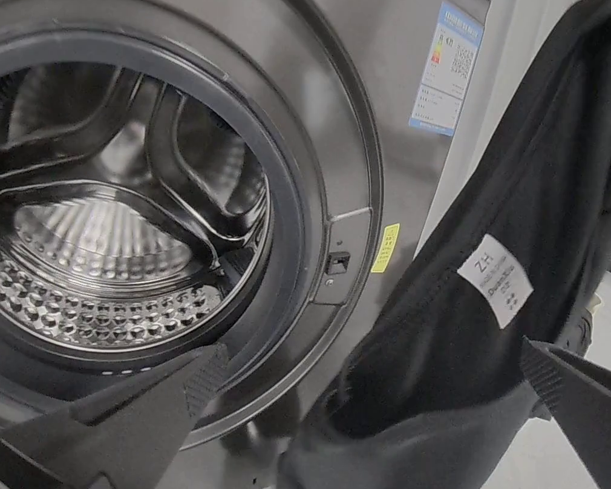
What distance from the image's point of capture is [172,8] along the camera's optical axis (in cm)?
14.4

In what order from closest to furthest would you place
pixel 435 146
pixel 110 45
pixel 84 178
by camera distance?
pixel 110 45 < pixel 435 146 < pixel 84 178

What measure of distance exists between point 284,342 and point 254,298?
5.3 cm

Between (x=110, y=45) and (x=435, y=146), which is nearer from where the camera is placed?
(x=110, y=45)

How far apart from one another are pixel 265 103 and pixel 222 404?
305 mm

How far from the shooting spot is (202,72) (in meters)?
0.17

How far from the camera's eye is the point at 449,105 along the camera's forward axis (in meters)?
0.25

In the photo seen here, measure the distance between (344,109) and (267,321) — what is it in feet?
0.65

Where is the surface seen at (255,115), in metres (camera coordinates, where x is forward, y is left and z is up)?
(0.192, 0.034, 0.082)

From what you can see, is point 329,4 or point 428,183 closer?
point 329,4

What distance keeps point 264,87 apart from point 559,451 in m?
0.95

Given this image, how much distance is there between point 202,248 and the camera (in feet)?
1.87

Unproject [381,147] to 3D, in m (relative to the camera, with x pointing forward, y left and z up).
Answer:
(0.241, -0.061, 0.079)

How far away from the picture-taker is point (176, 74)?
16.0 centimetres

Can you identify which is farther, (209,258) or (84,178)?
(209,258)

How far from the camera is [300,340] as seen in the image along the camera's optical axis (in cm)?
32.7

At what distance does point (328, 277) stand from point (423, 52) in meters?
0.22

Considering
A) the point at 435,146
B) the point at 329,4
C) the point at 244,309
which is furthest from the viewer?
the point at 244,309

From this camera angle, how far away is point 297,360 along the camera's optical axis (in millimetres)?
342

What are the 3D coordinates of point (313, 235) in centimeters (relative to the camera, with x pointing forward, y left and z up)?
(26.6, -0.6, 0.8)

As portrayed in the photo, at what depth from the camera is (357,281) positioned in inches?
12.39

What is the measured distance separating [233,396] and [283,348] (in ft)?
0.27

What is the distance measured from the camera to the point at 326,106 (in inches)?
8.26
